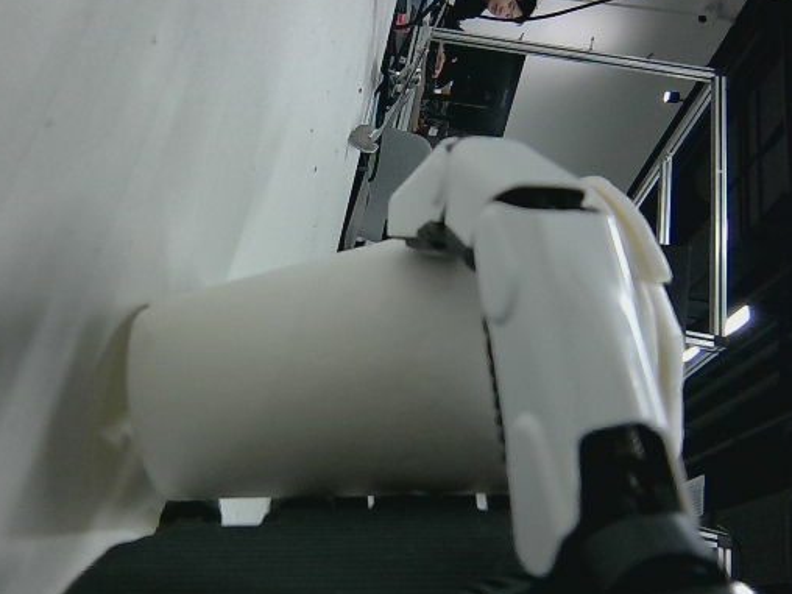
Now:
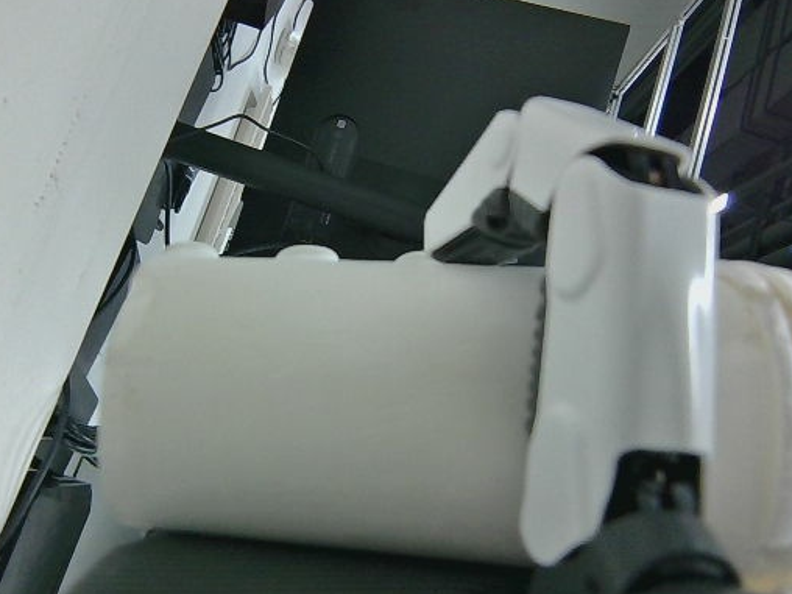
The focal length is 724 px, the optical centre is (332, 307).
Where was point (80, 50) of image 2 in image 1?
hidden
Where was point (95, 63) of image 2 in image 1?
hidden
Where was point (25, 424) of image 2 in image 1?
out of view
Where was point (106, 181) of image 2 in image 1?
hidden
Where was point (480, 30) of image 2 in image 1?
hidden
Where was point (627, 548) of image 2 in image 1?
on the gripper
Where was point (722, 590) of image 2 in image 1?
on the gripper
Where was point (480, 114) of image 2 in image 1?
hidden
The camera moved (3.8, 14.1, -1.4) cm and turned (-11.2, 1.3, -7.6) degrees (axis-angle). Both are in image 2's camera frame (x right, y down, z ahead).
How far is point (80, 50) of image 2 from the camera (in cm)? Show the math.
In image 1: hidden, so can't triangulate
Estimated depth ≈ 35.2 cm
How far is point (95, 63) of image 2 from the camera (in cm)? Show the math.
In image 1: hidden, so can't triangulate
Estimated depth ≈ 37.3 cm
